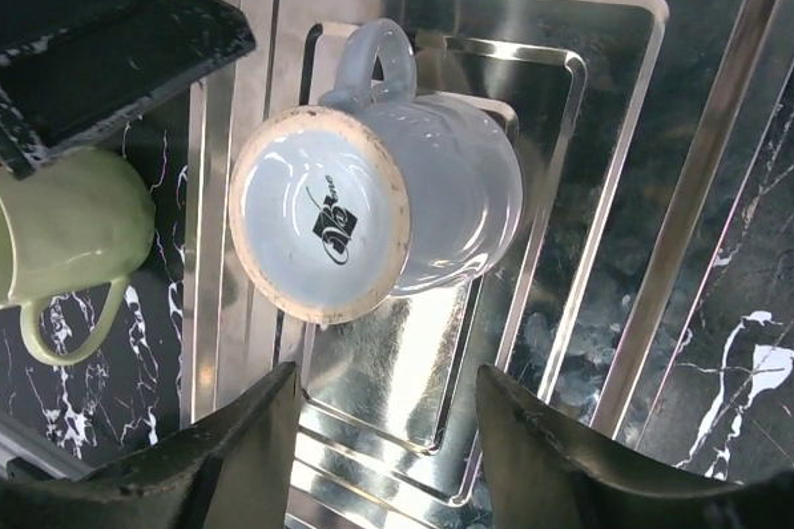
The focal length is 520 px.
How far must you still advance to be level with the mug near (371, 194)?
3.9 cm
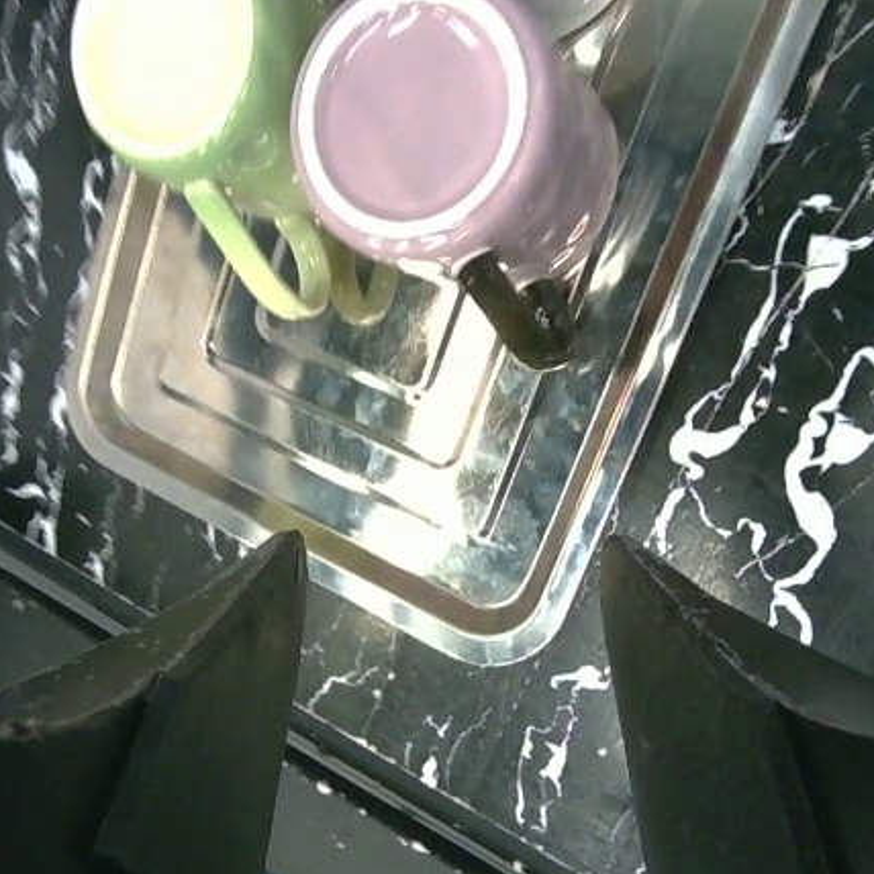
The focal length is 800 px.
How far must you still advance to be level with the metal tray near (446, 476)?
11.8 cm
